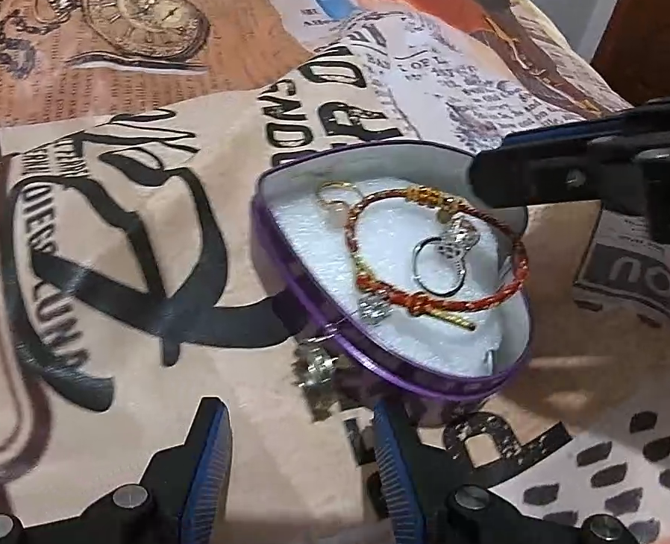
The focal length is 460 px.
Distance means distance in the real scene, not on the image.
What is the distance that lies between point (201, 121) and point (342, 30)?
0.25 m

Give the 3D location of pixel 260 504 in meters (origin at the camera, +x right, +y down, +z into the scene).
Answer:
(-0.020, 0.065, 0.116)

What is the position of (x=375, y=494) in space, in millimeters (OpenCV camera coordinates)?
(13, 65, 123)

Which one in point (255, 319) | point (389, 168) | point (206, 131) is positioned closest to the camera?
point (255, 319)

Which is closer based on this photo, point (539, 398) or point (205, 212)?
point (539, 398)

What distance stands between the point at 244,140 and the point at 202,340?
9.5 cm

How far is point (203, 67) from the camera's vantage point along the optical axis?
370mm

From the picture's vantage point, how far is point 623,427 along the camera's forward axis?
0.12 meters

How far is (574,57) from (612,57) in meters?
1.67

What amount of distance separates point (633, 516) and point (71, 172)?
243mm

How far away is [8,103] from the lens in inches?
10.73

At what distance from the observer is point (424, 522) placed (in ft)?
0.23

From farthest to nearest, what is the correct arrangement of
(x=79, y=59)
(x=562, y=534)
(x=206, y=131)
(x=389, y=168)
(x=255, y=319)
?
(x=79, y=59)
(x=206, y=131)
(x=389, y=168)
(x=255, y=319)
(x=562, y=534)

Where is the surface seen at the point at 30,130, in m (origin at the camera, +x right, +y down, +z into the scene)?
(-0.227, -0.111, 0.279)

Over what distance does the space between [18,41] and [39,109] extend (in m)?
0.07

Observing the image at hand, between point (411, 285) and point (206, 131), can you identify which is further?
point (206, 131)

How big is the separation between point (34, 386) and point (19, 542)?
0.07 m

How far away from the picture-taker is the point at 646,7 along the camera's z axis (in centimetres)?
137.9

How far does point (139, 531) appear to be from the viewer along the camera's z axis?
66 millimetres

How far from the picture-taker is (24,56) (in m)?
0.28

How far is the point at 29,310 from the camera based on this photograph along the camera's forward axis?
0.411 ft

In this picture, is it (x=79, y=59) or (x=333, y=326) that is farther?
(x=79, y=59)

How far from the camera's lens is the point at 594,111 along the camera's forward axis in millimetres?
340
